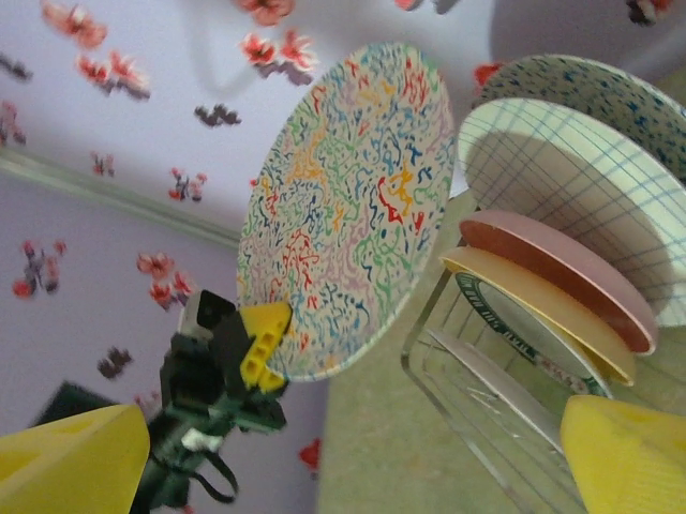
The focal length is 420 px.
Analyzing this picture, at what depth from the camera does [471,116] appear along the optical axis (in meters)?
0.375

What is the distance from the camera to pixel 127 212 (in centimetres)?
82.4

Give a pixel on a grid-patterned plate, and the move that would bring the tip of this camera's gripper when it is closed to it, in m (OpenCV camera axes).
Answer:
(579, 193), offset (0.190, -0.090, 0.248)

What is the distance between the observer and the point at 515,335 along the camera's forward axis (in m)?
0.478

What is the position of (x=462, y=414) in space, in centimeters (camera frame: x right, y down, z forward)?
(15.7, 21.1, 55.8)

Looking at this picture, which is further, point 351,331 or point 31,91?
point 31,91

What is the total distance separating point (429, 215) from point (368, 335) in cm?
7.6

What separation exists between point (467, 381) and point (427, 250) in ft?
1.333

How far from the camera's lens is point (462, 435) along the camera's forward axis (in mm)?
518

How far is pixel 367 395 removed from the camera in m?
0.746

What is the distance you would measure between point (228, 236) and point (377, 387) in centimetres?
45.1

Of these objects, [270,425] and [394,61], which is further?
[270,425]

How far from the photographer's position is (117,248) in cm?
79.8

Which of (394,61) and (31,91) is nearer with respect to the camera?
(394,61)

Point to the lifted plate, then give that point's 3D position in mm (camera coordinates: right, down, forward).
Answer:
(348,203), at (2, -38, 294)

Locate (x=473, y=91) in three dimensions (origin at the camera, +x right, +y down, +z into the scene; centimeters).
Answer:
(16.2, -21.2, 52.8)

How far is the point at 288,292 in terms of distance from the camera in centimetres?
32.9

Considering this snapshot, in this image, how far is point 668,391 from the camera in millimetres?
375

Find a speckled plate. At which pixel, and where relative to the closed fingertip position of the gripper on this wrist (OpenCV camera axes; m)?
(600, 91), offset (0.177, -0.153, 0.197)

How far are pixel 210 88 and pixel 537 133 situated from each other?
0.437 m
